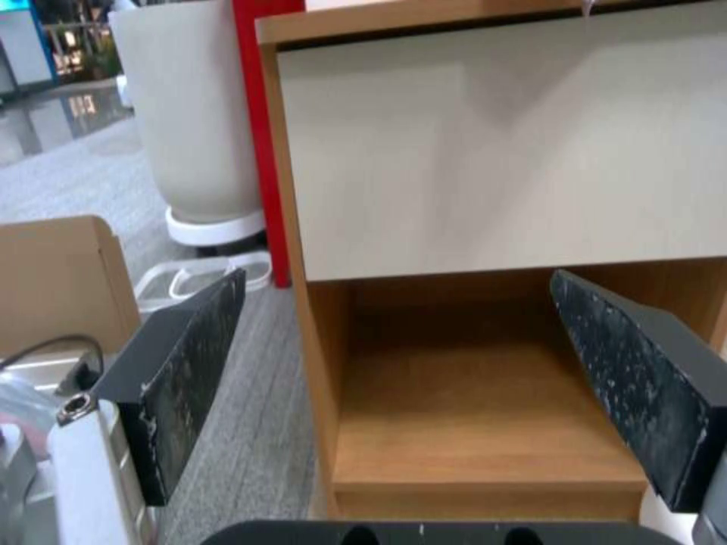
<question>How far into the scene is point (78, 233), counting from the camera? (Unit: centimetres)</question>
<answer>around 67.9 cm</answer>
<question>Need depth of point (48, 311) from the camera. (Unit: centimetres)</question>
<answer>around 72.8 cm</answer>
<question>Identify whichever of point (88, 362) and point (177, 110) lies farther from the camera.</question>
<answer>point (177, 110)</answer>
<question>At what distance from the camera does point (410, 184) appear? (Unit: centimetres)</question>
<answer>around 29.6 cm</answer>
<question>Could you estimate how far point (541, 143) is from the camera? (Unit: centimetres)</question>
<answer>around 27.6 cm</answer>
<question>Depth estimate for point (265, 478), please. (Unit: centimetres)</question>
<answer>around 52.7 cm</answer>
